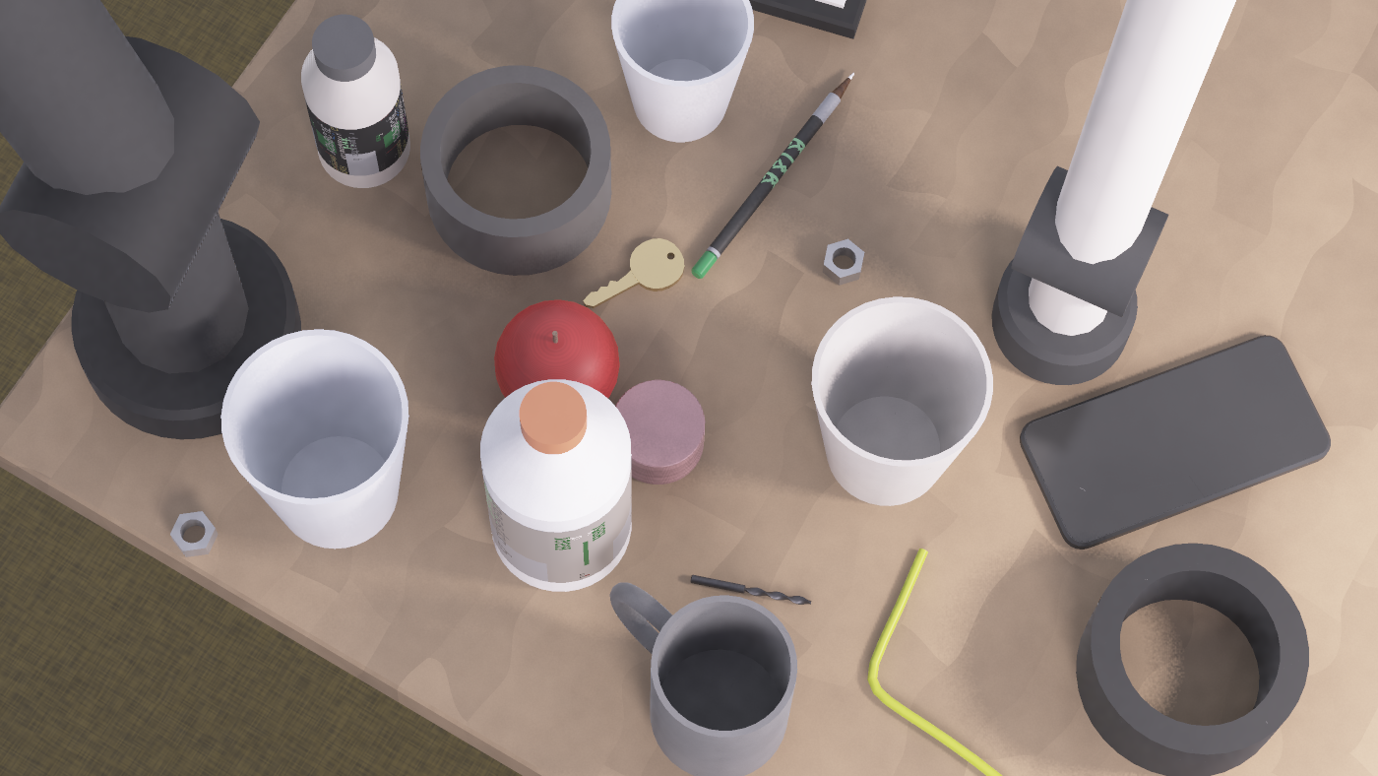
The pen seen at (769, 180) — depth (m)?
1.47
point (418, 769) or the bottle seen at (558, 484) nearer to camera
bottle seen at (558, 484)
How far does point (281, 569) lie from the point of view of this shot (m)?
1.39
